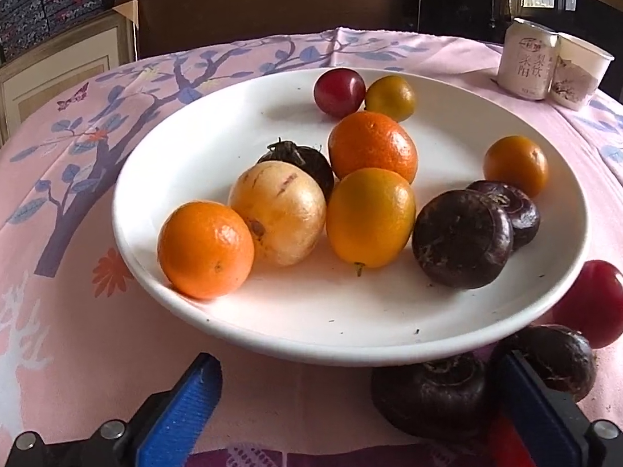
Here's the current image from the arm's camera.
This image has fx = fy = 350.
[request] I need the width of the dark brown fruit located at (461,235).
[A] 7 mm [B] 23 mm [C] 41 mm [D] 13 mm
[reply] C
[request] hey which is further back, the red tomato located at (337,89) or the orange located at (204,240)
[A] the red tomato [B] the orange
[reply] A
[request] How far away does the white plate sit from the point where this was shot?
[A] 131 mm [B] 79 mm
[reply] A
